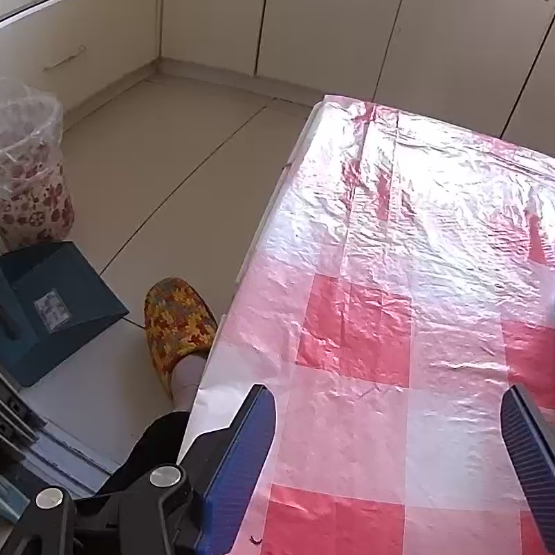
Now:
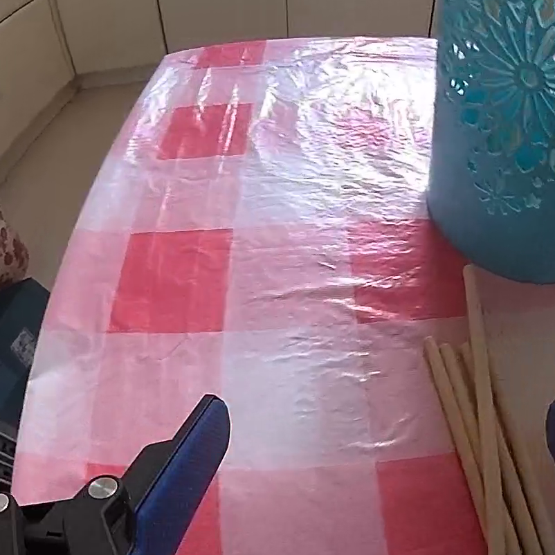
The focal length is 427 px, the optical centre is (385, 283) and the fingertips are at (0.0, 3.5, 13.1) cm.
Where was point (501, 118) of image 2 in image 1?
out of view
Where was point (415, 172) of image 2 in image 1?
[546, 286]
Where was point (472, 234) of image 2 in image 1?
out of view
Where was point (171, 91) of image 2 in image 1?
[337, 138]
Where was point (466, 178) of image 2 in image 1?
out of view
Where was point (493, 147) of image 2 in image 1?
out of view
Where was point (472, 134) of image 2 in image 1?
out of view
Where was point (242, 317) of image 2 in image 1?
[423, 379]
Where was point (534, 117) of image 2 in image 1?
out of view
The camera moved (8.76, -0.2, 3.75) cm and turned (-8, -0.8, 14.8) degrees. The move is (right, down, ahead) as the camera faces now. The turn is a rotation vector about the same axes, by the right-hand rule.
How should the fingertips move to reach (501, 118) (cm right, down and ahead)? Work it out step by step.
In image 1: out of view, so can't triangulate
Depth ≈ 13.1 cm
Right of the camera ≈ 3.9 cm
Down from the camera ≈ -5.5 cm
From the fingertips = (right, down, depth) − fingertips = (3.9, -5.5, 13.1) − (0.0, 3.5, 13.1) = (3.9, -9.0, 0.0) cm
Would the fingertips close on that exact spot? no
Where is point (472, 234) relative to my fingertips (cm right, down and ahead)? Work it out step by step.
In image 1: out of view, so can't triangulate
Depth ≈ 18.3 cm
Right of the camera = (x − centre x) × depth ÷ focal length = (472 − 385) × 18.3 ÷ 427 = 3.7 cm
Down from the camera = (y − centre y) × depth ÷ focal length = (234 − 283) × 18.3 ÷ 427 = -2.1 cm
From the fingertips = (right, down, depth) − fingertips = (3.7, -2.1, 18.3) − (0.0, 3.5, 13.1) = (3.7, -5.6, 5.2) cm
Would the fingertips close on that exact spot? no
